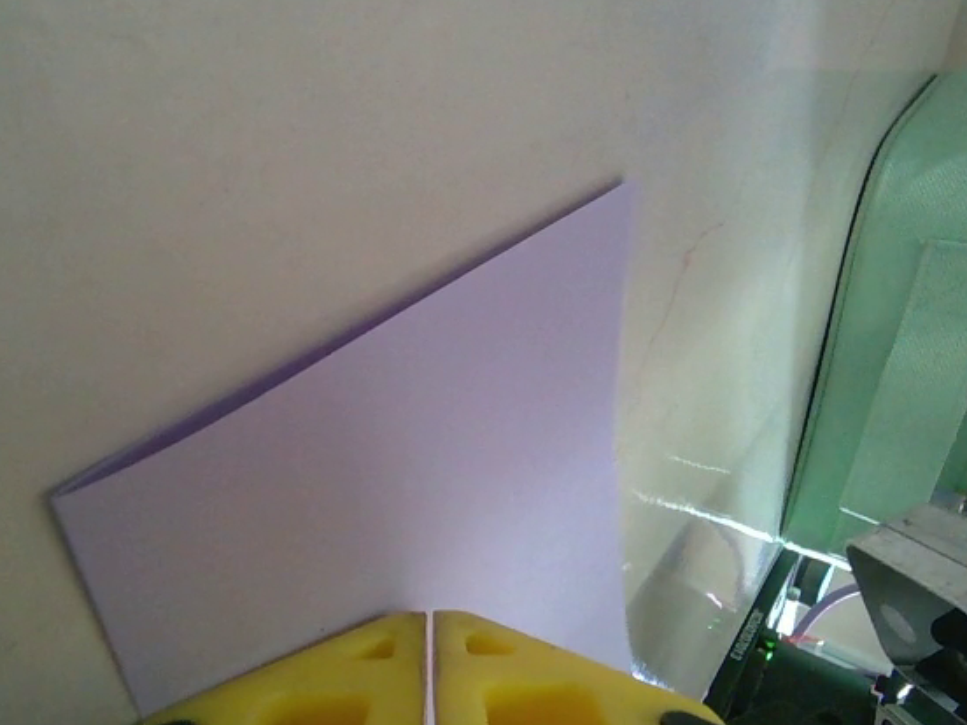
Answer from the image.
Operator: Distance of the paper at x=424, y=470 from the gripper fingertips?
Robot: about 2.5cm
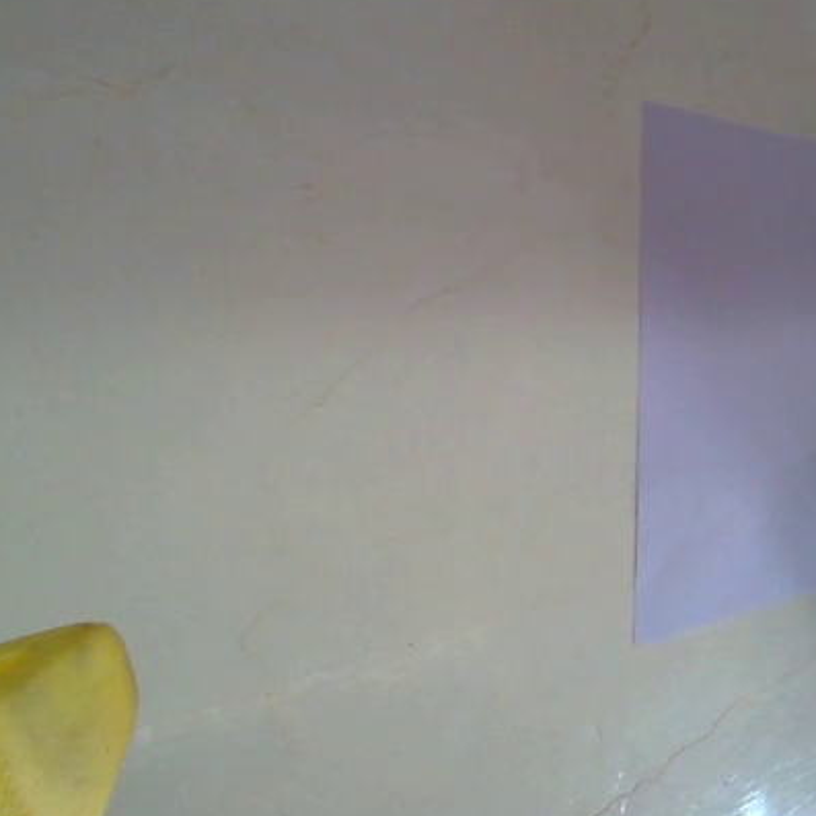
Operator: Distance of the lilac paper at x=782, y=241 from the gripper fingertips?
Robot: about 27.9cm
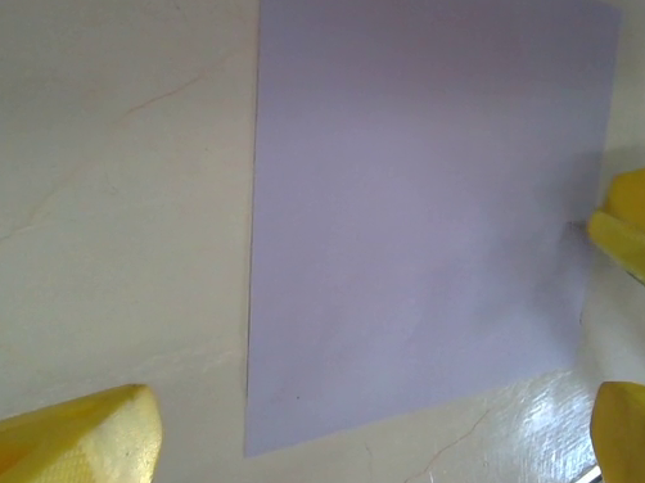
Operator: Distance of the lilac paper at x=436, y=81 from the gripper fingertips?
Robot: about 14.6cm
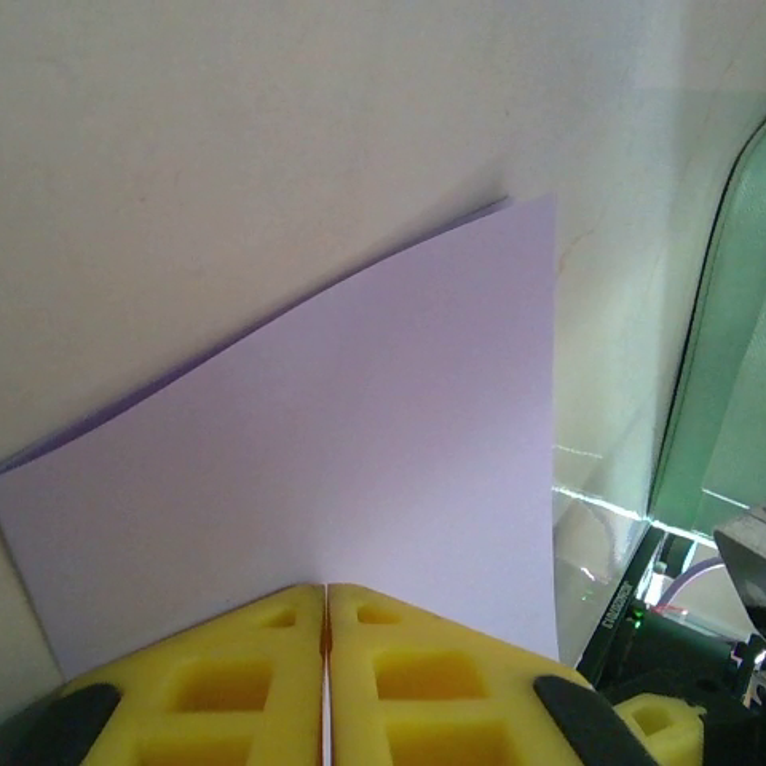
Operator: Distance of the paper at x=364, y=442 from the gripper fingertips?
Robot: about 2.6cm
